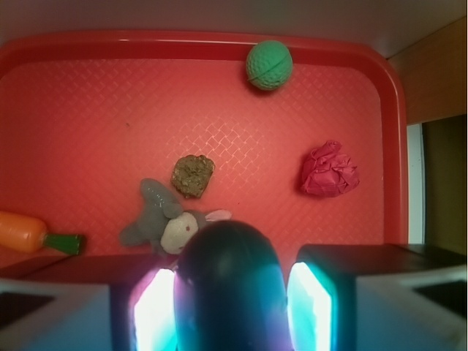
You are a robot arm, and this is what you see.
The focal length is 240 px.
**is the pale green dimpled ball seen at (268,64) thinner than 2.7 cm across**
nope

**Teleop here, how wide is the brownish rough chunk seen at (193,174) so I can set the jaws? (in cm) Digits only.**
2.9

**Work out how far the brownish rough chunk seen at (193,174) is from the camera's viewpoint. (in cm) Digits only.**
19.0

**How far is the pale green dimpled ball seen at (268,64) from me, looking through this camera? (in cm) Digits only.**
18.6

